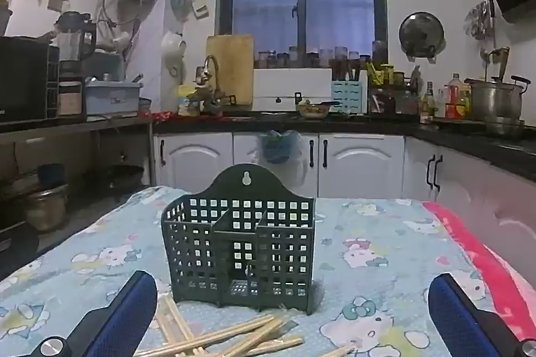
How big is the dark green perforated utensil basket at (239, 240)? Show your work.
Real span ≈ 17.4 cm
Opposite edges: (237, 305), (239, 165)
Apparent span = sqrt((239 - 237)^2 + (305 - 165)^2) = 140 px
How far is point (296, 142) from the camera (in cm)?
155.6
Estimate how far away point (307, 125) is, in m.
1.542
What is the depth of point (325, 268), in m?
0.481
